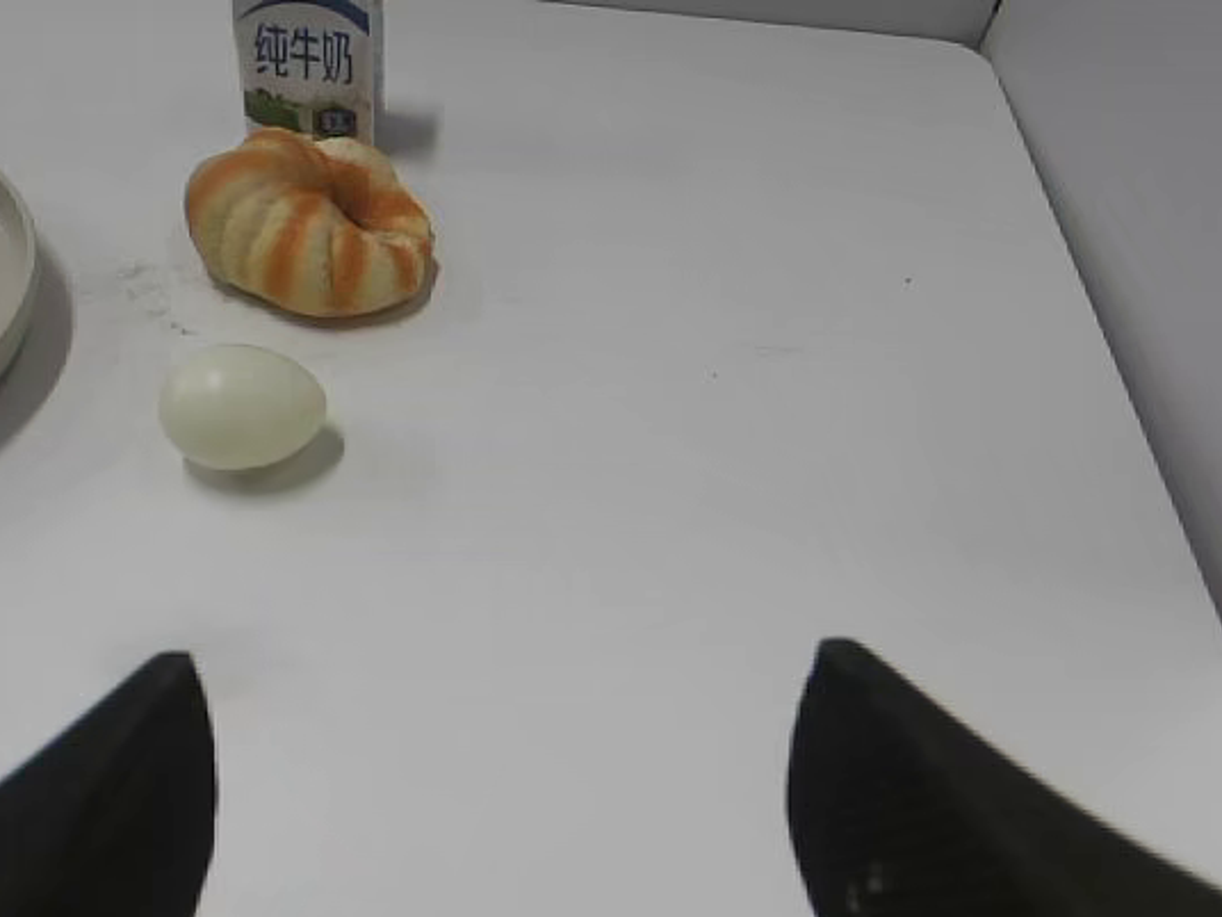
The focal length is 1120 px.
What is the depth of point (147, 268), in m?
0.519
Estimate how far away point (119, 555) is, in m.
0.412
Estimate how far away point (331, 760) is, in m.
0.362
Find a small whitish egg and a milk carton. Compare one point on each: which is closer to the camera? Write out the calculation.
Small whitish egg: at (247, 409), depth ≈ 39.4 cm
Milk carton: at (308, 62), depth ≈ 50.4 cm
Comparison: 39.4 < 50.4
Closer: small whitish egg
